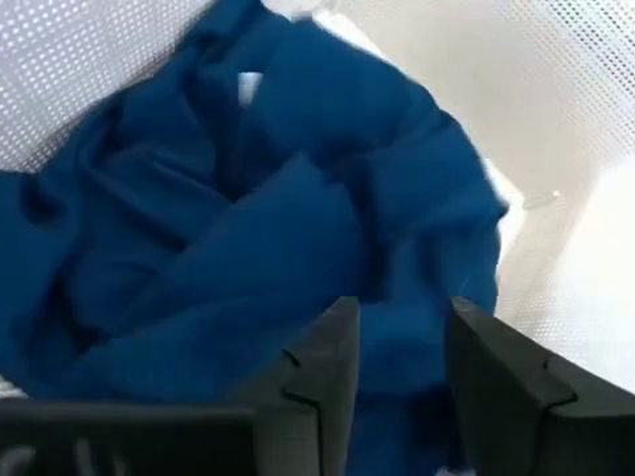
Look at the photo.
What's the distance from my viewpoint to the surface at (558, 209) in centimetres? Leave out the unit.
33.8

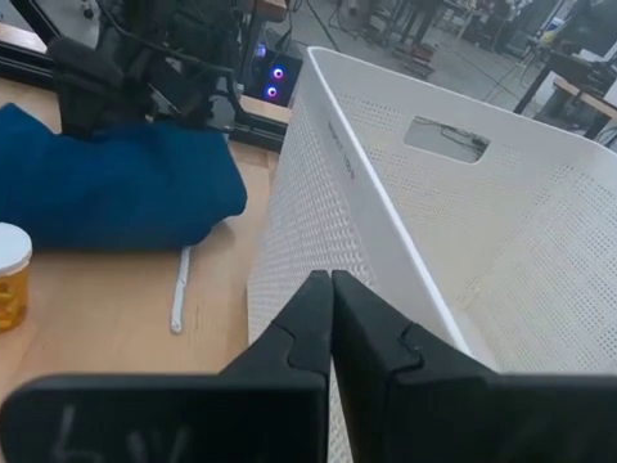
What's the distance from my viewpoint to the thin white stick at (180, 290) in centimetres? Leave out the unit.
36.6

